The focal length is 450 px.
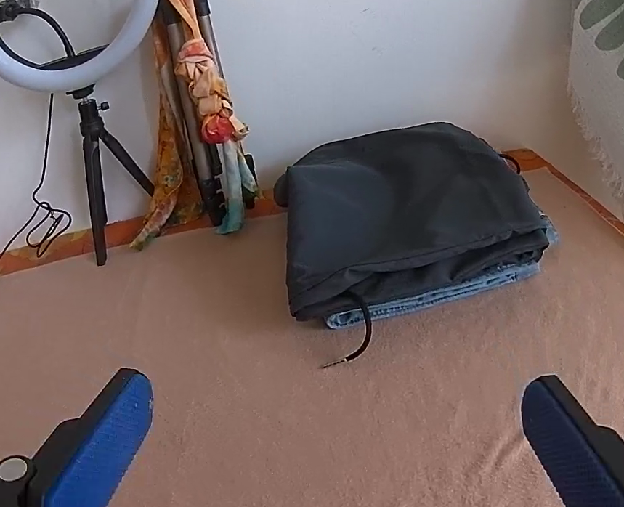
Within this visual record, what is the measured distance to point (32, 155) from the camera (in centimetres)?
55.6

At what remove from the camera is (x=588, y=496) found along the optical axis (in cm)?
6.8

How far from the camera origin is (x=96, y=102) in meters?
0.50

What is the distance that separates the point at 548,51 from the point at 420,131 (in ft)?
0.96

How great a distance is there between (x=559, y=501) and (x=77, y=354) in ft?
1.48

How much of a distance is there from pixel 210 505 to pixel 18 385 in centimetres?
26.5

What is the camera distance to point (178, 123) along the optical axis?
0.53m

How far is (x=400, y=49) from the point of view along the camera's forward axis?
22.06 inches

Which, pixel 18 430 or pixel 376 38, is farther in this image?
pixel 376 38

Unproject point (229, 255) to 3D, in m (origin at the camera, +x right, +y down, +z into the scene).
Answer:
(-0.096, 0.002, 0.524)

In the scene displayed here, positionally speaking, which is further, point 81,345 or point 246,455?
point 81,345

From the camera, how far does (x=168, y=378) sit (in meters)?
0.38

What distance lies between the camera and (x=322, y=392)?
1.144ft

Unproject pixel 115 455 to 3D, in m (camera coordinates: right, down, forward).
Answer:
(-0.046, 0.046, 0.089)

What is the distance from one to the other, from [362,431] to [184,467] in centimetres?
13.6

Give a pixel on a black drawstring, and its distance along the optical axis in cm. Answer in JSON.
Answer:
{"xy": [368, 330], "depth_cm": 37.5}

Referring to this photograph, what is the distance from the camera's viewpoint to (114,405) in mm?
93

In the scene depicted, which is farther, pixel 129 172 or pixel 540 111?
pixel 540 111

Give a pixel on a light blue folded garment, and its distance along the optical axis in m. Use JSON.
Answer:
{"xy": [448, 292], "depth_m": 0.405}
